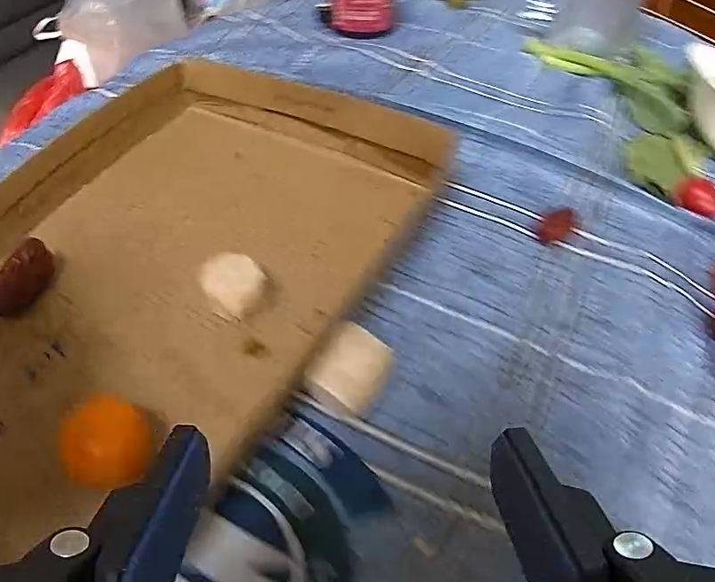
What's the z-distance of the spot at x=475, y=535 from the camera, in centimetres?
18.4 centimetres.
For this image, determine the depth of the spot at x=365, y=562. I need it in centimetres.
17.8 centimetres.
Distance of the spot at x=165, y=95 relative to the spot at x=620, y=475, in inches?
13.7 inches.
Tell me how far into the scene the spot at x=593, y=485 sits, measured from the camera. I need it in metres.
0.195 metres.
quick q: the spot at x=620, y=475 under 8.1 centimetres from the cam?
No.
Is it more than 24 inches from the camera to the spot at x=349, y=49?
No.
